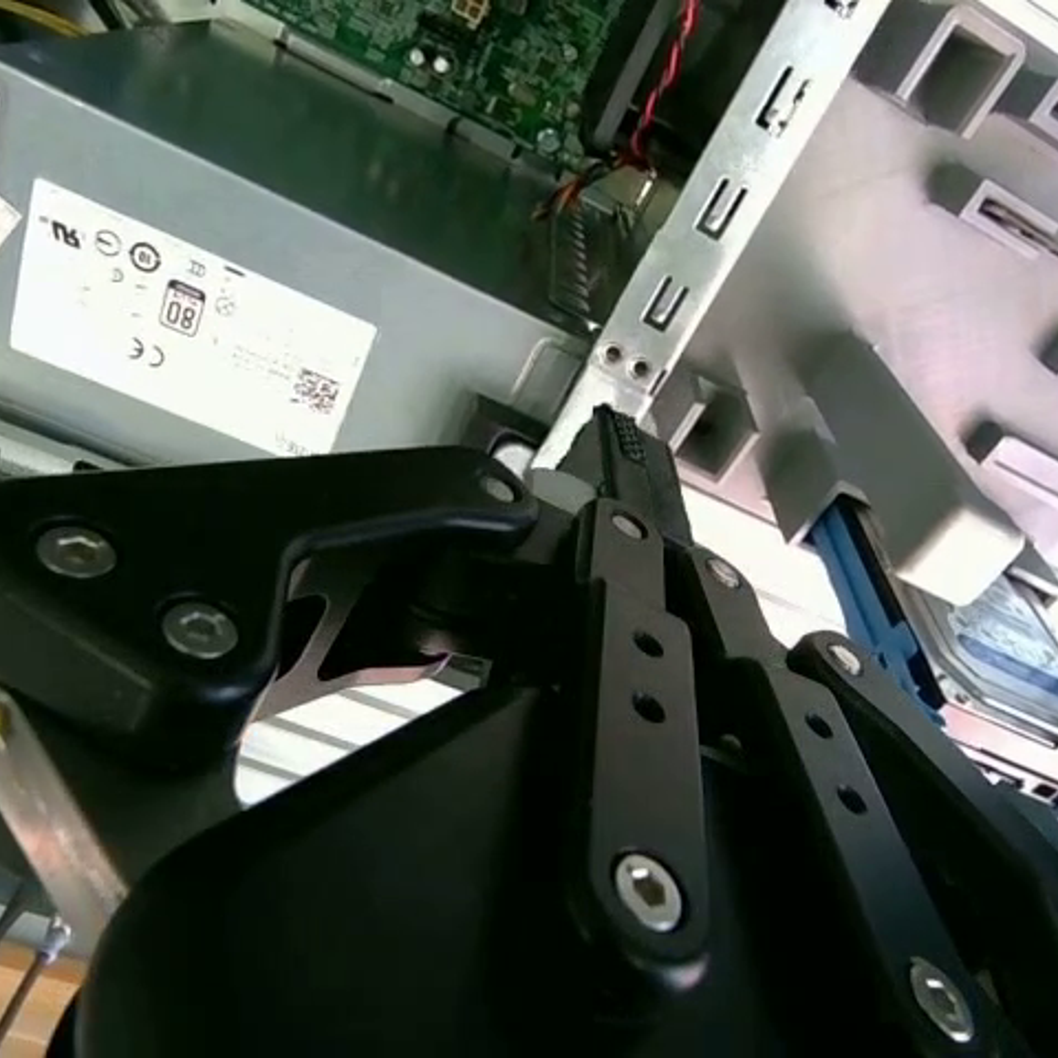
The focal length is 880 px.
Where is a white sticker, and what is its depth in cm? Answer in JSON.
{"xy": [124, 307], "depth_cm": 19.9}
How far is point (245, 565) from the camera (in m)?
0.085
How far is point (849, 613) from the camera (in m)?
0.320
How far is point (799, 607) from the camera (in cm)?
44.2
